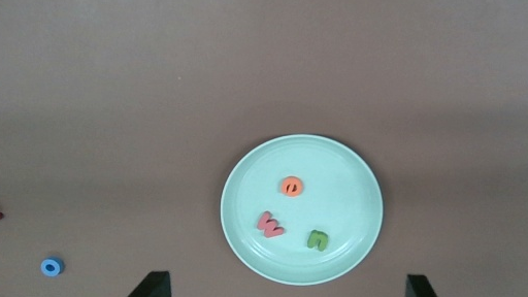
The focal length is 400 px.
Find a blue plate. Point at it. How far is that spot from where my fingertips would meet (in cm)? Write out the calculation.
Where the fingertips would meet: pixel (291, 282), depth ≈ 16.4 cm
Blue plate: pixel (339, 200), depth ≈ 50.5 cm
Ahead = object depth − fingertip depth = 50.5 − 16.4 = 34.1 cm
Right of the fingertips ≈ 3.8 cm
Down from the fingertips ≈ 2.0 cm
Straight-line distance = √(ahead² + right² + down²) = √(34.1² + 3.8² + 2.0²) = 34.4 cm
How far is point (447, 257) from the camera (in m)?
0.529
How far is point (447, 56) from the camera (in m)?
0.470
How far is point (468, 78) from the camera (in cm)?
47.7
